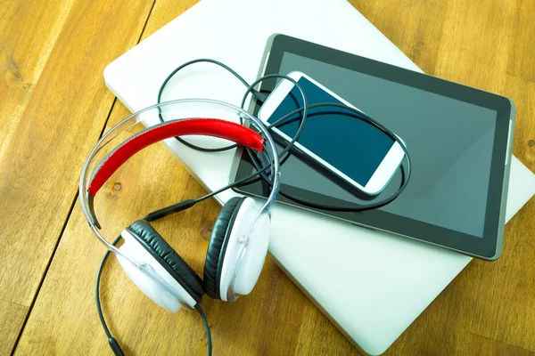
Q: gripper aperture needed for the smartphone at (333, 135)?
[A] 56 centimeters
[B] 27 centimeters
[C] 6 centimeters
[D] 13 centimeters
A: C
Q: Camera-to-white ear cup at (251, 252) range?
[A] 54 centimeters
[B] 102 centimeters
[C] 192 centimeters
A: A
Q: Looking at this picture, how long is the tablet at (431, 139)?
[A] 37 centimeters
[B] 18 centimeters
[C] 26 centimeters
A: C
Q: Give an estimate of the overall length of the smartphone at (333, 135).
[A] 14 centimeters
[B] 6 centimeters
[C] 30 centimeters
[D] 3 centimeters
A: A
